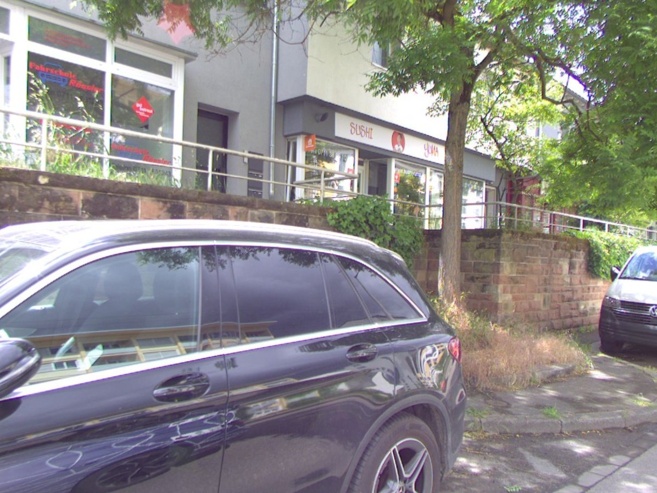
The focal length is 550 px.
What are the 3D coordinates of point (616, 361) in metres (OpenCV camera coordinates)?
(4.06, 1.59, 8.17)

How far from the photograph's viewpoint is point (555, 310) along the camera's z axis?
35.3 feet

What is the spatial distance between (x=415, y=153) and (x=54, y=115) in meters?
11.2

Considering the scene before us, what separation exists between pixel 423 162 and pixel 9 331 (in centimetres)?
1315

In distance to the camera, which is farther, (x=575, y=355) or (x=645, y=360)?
(x=645, y=360)

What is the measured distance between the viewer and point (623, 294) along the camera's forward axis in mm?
9704

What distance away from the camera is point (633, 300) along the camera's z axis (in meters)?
9.53

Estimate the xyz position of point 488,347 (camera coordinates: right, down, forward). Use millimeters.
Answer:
(1940, 1197, 6913)

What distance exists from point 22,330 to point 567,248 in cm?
1035

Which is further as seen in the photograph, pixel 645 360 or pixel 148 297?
pixel 645 360

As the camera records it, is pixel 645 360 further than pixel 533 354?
Yes

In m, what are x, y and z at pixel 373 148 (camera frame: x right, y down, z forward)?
(1.03, -2.23, 13.15)

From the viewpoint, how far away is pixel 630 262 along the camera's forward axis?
10523 millimetres

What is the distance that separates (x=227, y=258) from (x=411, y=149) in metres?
12.5

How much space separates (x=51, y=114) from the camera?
4.08m

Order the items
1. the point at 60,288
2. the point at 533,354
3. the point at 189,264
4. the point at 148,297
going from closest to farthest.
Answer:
the point at 60,288 → the point at 148,297 → the point at 189,264 → the point at 533,354

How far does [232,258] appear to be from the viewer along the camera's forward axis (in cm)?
227

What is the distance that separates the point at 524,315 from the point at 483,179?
9024 mm

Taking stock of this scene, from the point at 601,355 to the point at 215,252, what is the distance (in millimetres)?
8229

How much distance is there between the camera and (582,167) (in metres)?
5.54

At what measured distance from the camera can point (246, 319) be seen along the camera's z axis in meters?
3.34

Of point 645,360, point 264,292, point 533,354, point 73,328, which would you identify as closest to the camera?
point 264,292

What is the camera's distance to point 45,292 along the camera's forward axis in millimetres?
1700
